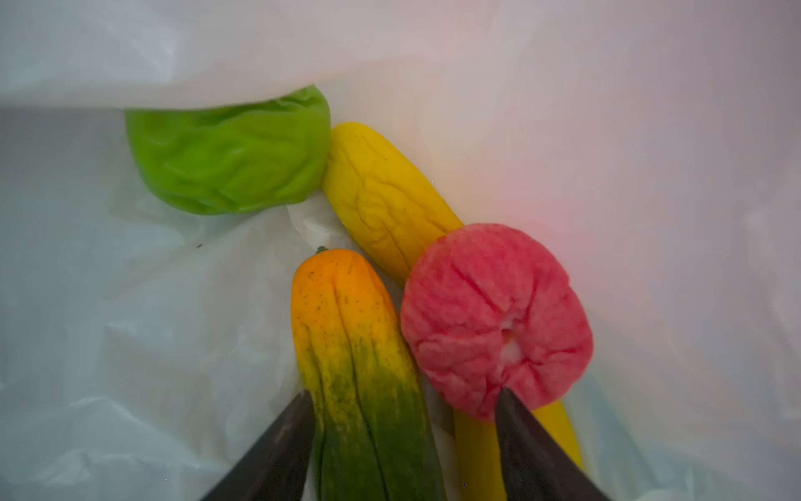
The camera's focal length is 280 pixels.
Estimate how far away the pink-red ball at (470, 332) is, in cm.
9.6
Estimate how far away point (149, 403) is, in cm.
10.2
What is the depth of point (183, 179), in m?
0.103
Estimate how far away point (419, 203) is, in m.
0.144
